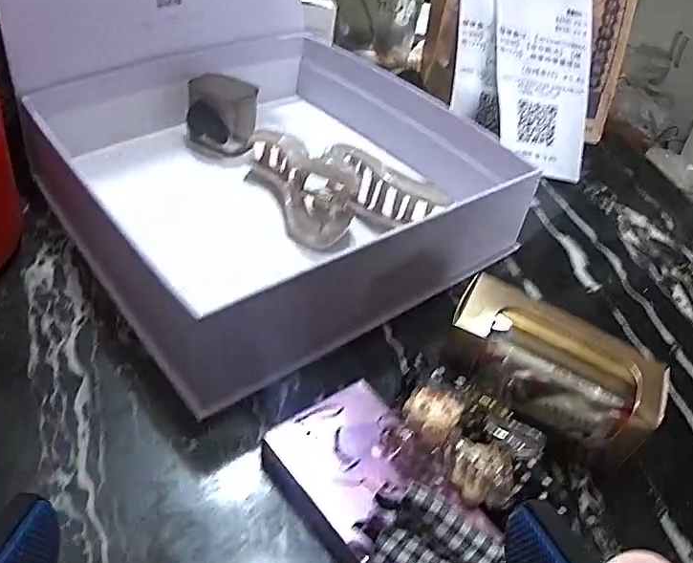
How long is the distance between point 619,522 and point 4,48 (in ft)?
1.355

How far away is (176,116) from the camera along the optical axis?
15.29 inches

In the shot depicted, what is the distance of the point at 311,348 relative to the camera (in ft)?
0.838

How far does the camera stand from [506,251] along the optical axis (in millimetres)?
343

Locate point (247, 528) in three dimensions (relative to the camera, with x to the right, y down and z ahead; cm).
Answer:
(-3.5, 9.1, 20.0)

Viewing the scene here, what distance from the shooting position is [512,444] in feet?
0.670

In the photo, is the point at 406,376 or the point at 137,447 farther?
the point at 406,376

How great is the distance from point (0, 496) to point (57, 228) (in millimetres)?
167

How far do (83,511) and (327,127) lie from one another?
1.037ft

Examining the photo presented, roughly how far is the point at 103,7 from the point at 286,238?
7.47 inches

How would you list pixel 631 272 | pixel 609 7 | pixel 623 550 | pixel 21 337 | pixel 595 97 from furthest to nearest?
1. pixel 595 97
2. pixel 609 7
3. pixel 631 272
4. pixel 21 337
5. pixel 623 550

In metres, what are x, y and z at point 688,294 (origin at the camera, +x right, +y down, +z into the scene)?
(0.240, 0.004, 0.360)

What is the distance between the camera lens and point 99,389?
0.233 metres

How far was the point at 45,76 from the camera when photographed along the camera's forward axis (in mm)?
307

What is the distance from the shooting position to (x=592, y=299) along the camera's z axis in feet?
1.095

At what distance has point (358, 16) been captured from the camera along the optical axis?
52.1cm

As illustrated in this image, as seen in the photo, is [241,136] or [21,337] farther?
[241,136]

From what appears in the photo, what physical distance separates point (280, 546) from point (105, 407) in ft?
0.309

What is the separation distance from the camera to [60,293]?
10.59 inches

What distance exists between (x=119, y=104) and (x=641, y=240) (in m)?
0.378

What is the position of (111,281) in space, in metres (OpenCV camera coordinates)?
(-0.113, -0.001, 0.267)

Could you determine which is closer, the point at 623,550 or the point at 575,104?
the point at 623,550

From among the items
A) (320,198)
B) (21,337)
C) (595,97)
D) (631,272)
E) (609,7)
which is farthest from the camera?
(595,97)
